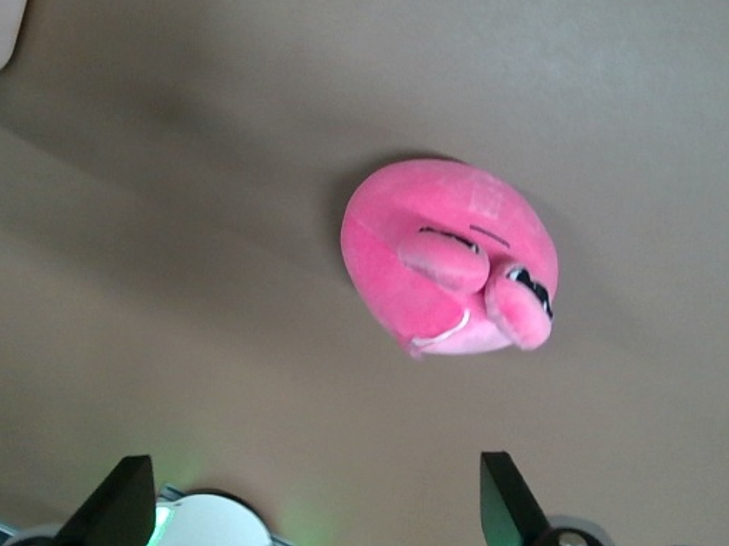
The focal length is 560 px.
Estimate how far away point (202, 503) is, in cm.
68.2
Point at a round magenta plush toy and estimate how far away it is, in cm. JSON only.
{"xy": [451, 260], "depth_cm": 34.6}
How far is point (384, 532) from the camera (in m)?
0.67
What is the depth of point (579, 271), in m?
0.52
